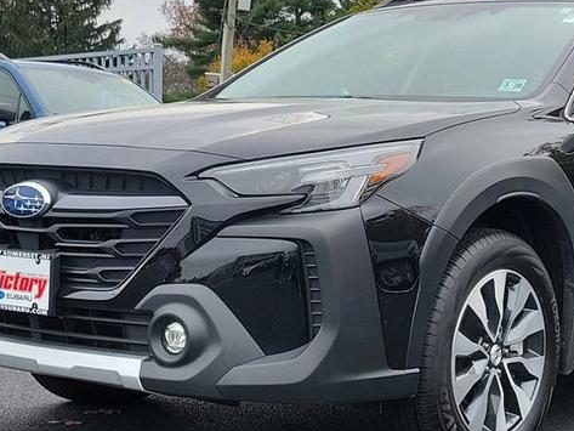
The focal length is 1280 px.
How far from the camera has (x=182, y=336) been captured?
3.82m

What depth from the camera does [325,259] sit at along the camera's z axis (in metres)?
3.81

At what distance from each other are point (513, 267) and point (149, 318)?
4.17 feet

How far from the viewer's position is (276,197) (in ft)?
12.7

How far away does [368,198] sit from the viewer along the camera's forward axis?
12.9ft

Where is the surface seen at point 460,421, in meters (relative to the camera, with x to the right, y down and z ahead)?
(0.57, 0.68, 4.16)

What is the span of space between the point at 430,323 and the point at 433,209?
36 centimetres

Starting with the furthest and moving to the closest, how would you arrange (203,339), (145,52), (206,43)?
(206,43) > (145,52) > (203,339)

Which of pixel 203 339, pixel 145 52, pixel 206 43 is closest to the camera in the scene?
pixel 203 339

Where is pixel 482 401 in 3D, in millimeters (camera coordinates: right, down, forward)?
(654, 623, 4252)

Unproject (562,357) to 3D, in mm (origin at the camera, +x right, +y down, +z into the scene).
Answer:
(1004, 519, 4608)

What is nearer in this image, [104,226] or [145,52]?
[104,226]

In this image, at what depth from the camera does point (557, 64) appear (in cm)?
487

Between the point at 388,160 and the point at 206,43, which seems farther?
the point at 206,43

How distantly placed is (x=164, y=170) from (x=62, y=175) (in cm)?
39

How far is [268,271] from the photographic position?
382 cm

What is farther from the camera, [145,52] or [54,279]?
[145,52]

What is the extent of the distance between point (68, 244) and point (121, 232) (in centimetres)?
20

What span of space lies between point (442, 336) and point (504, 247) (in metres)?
0.44

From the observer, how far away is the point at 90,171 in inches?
159

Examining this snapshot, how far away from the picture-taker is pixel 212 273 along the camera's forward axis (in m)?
3.83

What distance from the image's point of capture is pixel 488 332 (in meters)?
4.27

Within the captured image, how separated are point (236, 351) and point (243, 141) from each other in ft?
2.17
